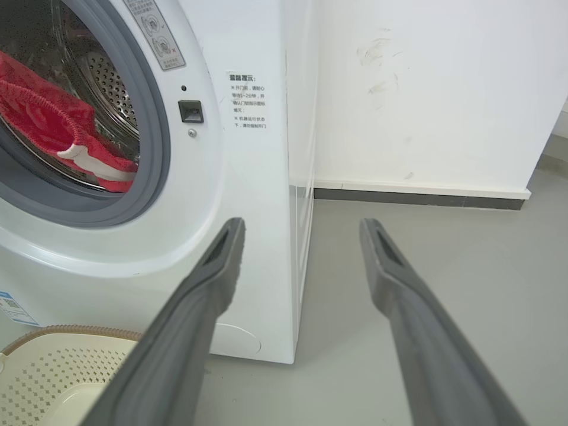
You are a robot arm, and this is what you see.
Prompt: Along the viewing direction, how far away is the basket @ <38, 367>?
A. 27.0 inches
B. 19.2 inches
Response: B

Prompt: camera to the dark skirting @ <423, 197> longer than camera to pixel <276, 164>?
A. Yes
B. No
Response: A

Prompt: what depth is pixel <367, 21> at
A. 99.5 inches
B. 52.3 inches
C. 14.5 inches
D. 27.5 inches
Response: D

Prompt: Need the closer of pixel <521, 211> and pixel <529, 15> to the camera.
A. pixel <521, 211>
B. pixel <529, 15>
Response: B

